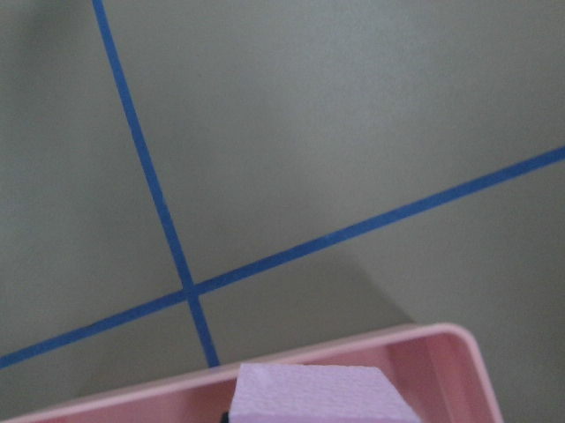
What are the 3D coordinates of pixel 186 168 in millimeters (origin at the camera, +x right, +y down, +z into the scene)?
(-77, -33, 326)

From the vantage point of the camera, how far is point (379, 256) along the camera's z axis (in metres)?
0.30

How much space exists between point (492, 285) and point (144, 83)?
0.31 m

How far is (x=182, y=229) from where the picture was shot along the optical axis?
31.8 cm

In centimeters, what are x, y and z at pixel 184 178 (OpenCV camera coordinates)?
(-7.9, -2.5, 32.5)

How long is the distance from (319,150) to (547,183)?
169 mm

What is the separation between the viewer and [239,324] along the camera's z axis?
29.7 cm

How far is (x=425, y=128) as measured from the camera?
0.32 meters

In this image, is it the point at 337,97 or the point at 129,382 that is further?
the point at 337,97

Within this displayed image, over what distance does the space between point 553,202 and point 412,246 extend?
0.11m

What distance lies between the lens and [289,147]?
0.32 metres

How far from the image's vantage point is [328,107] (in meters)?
0.33

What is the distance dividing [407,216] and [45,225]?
0.28 metres

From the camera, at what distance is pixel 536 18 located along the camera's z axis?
1.060ft

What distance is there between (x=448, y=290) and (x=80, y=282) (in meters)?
0.27

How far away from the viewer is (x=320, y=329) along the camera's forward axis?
0.952ft

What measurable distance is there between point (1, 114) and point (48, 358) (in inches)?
8.26

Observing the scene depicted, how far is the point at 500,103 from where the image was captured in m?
0.32

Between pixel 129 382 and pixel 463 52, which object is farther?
pixel 463 52

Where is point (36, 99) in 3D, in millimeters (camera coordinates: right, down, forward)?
(-211, -95, 348)
